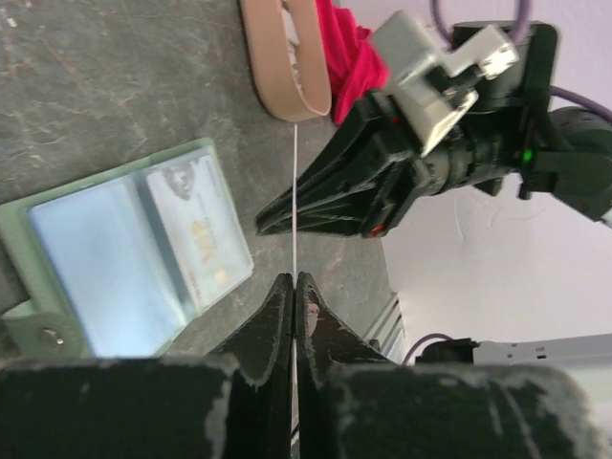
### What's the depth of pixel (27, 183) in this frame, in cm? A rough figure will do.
approximately 18 centimeters

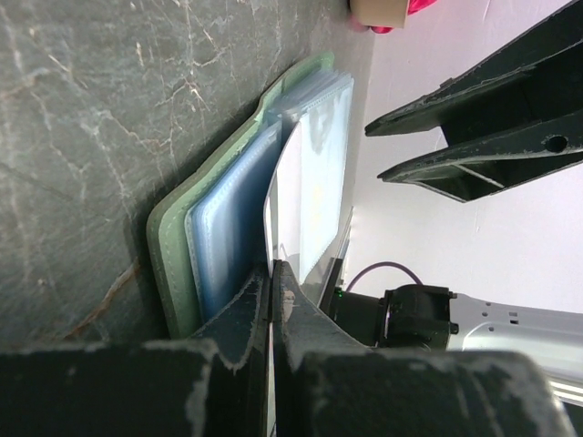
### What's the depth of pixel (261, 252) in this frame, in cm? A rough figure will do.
approximately 15 centimeters

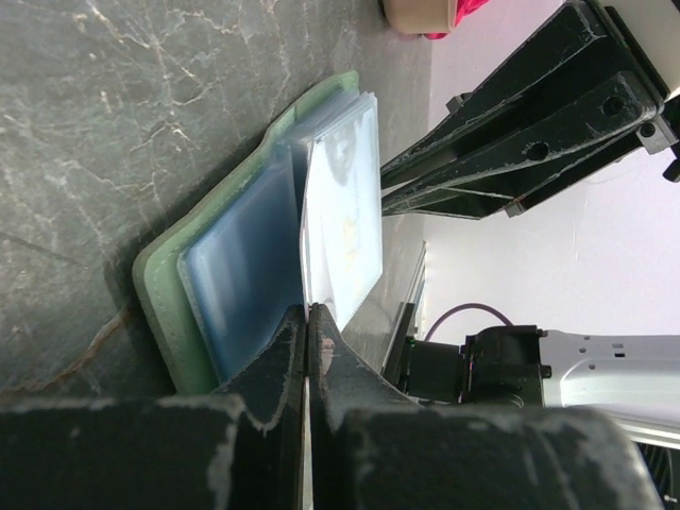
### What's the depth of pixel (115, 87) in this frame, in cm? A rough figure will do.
approximately 9 centimeters

